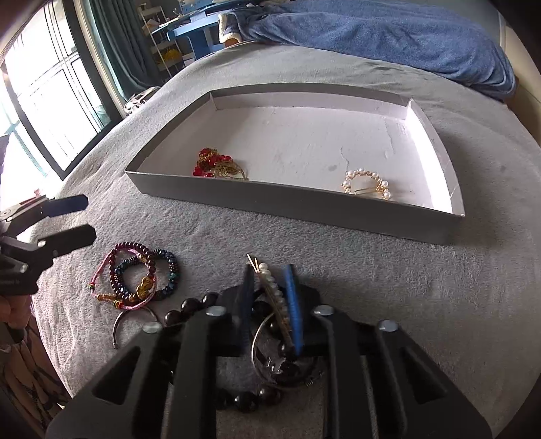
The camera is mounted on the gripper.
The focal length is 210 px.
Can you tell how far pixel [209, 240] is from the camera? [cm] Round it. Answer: 15 centimetres
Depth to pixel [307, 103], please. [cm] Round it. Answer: 24 centimetres
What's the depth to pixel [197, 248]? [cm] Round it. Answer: 15 centimetres
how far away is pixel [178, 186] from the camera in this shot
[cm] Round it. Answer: 16 centimetres
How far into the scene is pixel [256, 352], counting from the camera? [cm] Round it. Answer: 9 centimetres
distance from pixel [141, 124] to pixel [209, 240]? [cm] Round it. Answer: 35 centimetres
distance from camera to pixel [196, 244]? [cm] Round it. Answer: 15 centimetres
